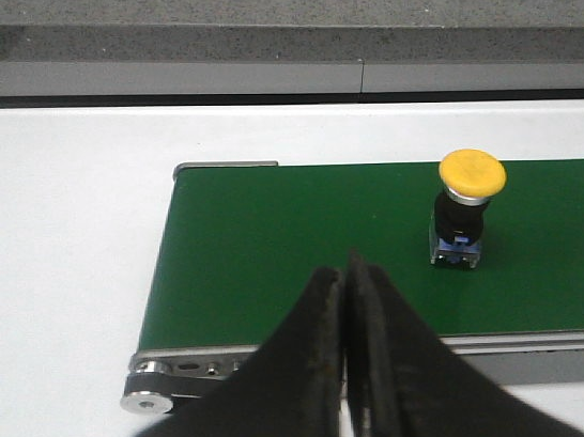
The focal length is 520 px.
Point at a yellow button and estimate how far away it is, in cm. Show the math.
Location: (469, 171)
Edges: (440, 173), (505, 173)
Apparent span = 505 − 440 = 65 px
True span ≈ 3.6 cm
Distance = focal length × true span / apparent span = 520 × 3.6 / 65 = 28.8 cm
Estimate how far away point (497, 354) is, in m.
0.325
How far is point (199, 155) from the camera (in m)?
0.515
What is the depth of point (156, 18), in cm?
50.6
